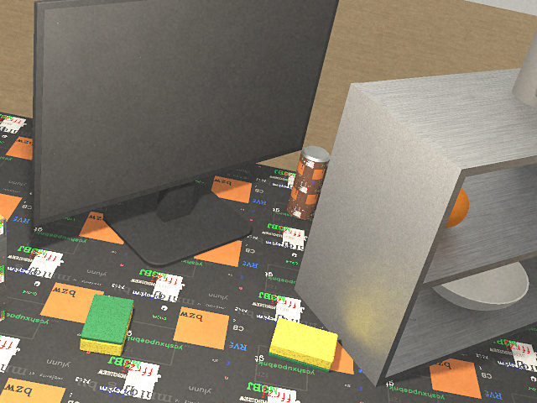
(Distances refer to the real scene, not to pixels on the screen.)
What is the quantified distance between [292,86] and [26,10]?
272.4cm

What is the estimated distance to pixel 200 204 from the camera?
1.32 metres

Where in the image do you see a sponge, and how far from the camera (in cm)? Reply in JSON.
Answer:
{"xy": [304, 345], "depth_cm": 105.6}

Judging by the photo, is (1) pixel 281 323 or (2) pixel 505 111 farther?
(1) pixel 281 323

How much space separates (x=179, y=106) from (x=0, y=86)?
2.05 m

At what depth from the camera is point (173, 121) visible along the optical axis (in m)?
1.13

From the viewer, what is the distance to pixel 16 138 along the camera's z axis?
4.616 feet

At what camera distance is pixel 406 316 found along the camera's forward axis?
98.0 centimetres

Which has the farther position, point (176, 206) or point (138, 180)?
point (176, 206)

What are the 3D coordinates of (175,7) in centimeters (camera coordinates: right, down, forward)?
(-12.8, -26.8, 101.3)

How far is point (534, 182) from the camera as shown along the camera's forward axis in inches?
49.00

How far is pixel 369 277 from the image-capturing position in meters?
1.02

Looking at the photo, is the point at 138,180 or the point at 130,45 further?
the point at 138,180

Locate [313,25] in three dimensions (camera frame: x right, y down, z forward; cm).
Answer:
(7.5, -29.3, 122.4)

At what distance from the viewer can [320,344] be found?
1.06m

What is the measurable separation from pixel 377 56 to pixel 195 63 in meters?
3.02

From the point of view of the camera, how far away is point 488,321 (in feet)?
3.94

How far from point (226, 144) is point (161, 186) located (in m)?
0.14
